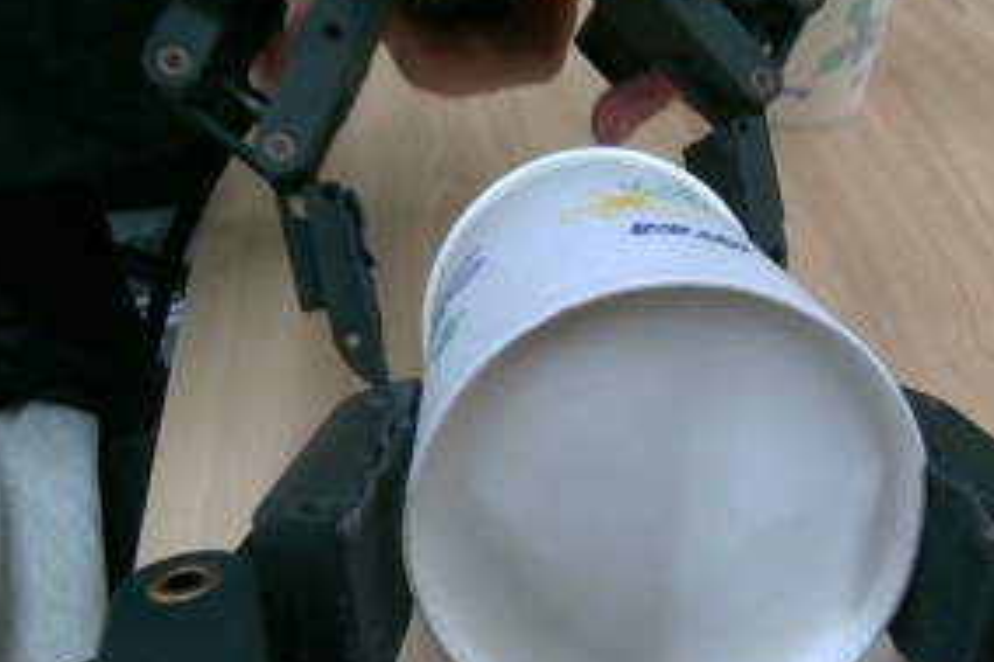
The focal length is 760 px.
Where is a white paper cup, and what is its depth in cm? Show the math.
Location: (670, 471)
Edge pixels: (447, 649), (804, 293)
Size in the image = sqrt((804 - 447)**2 + (649 - 293)**2) = 504 px
Physical size ~ 5.1 cm
Depth = focal length * physical size / size in the image = 760 * 5.1 / 504 = 7.7 cm
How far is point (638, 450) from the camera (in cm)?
7.7
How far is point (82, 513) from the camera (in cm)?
29.3
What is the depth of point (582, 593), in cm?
8.1
